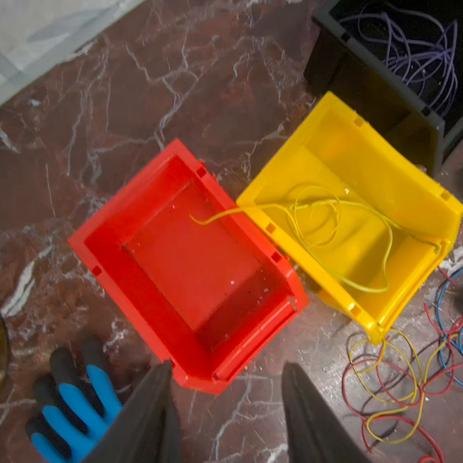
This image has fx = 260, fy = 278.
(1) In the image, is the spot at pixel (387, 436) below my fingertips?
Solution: Yes.
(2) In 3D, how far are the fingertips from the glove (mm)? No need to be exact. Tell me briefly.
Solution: 227 millimetres.
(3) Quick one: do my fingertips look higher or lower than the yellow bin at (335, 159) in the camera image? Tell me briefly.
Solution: The fingertips are lower in the camera image.
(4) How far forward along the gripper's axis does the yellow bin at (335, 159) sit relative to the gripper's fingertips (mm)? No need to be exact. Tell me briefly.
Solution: Close to 211 millimetres.
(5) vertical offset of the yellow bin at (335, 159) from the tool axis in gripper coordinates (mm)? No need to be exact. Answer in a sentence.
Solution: Go 27 millimetres up.
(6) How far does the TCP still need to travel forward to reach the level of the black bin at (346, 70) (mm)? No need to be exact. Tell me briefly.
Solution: Close to 219 millimetres.
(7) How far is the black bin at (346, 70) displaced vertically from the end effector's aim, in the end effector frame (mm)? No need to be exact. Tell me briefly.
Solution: Just 104 millimetres up.
